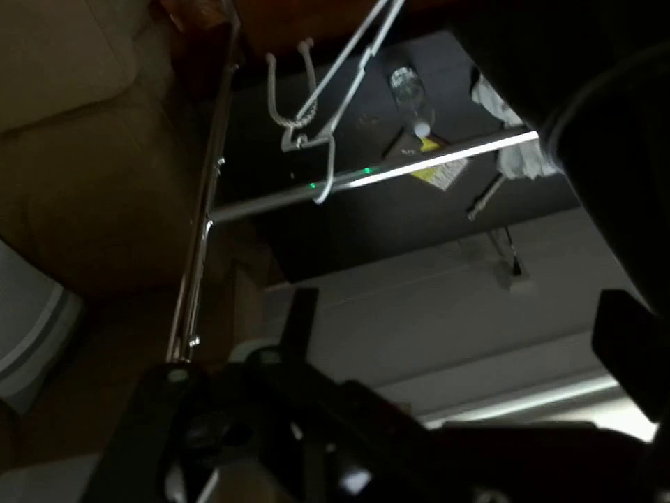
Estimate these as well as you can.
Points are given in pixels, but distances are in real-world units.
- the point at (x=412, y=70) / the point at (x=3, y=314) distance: 3.4 feet
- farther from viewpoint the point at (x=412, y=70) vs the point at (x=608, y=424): the point at (x=608, y=424)
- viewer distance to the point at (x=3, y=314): 3.9 feet
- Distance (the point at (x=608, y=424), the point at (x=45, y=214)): 4.8 feet
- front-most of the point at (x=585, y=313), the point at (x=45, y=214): the point at (x=45, y=214)
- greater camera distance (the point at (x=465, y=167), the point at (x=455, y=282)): the point at (x=455, y=282)
